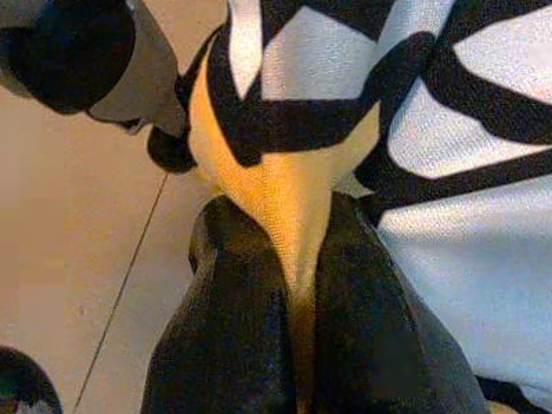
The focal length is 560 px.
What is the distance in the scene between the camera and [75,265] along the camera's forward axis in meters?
0.69

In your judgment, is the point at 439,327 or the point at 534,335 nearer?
the point at 439,327

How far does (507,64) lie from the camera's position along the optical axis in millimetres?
93

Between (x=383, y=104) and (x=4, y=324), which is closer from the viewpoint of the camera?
(x=383, y=104)

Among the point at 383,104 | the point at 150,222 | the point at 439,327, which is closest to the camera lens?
the point at 439,327

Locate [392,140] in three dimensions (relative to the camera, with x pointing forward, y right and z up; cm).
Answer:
(9.8, 2.0, 1.1)

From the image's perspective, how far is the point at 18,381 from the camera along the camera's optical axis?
2.330 ft

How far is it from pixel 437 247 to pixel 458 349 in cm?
3.1

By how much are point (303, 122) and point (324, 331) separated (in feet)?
0.09

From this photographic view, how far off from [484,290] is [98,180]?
635 millimetres

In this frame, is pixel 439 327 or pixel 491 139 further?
pixel 491 139

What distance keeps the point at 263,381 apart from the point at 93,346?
0.68m

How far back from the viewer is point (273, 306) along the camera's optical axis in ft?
0.22

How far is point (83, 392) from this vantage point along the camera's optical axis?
2.273 ft

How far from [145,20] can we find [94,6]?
0.05 meters

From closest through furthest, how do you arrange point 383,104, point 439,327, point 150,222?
1. point 439,327
2. point 383,104
3. point 150,222

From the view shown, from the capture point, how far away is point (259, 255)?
7.2 centimetres

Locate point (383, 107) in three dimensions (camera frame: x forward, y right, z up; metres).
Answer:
(0.091, 0.017, 0.016)

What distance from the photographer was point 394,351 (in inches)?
2.53

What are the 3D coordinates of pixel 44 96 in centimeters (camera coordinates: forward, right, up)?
(31.6, -13.5, 6.4)

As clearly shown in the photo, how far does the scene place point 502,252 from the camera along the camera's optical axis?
98 millimetres

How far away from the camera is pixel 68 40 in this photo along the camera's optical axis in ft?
0.98
